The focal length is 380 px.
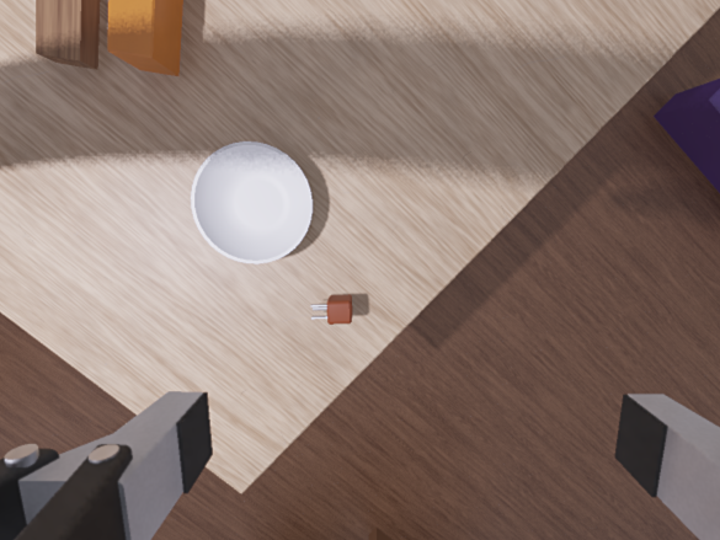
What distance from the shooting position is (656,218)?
129.1 cm

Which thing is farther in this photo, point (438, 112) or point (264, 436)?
point (264, 436)

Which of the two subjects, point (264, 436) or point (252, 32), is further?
point (264, 436)

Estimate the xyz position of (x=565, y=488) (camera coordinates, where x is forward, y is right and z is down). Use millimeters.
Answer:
(1474, 812, 865)

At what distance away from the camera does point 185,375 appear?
426 mm

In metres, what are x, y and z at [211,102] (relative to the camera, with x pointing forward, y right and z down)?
(0.377, -0.144, -0.162)

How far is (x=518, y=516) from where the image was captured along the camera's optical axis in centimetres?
149.6

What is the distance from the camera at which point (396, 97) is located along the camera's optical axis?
37.5 centimetres

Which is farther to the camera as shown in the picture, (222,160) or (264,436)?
(264,436)

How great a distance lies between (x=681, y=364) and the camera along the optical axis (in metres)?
1.38

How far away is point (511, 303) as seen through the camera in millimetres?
1347

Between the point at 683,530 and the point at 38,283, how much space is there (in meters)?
2.24

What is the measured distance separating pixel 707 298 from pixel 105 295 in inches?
70.12

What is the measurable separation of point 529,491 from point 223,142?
1686 millimetres

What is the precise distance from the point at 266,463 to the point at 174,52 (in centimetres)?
43.6

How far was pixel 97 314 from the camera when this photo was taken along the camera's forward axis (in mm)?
415

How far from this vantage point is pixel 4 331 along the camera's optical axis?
1381 mm
